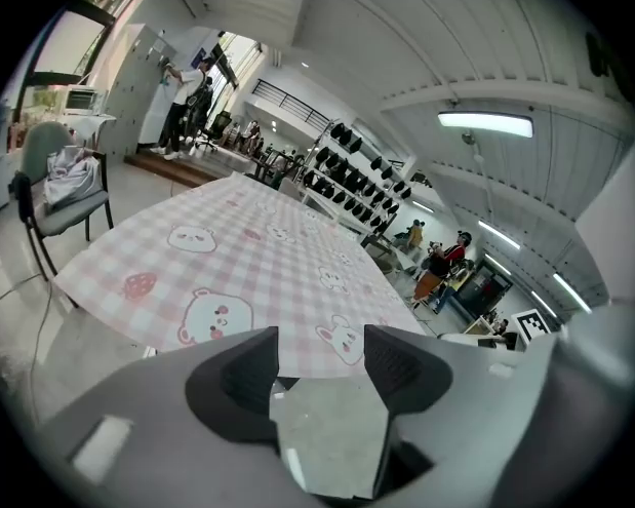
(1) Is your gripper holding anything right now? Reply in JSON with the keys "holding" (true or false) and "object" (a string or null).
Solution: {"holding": false, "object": null}
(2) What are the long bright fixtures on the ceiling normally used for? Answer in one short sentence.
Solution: They are used to light up the room.
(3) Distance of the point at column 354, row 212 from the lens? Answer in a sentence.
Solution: In this image, the depth of the point at column 354, row 212 is roughly 270.5 cm.
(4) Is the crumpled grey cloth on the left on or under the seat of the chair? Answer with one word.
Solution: On
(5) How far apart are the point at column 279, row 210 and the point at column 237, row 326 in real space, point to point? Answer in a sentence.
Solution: The real-world distance between the point at column 279, row 210 and the point at column 237, row 326 is approximately 46.8 cm.
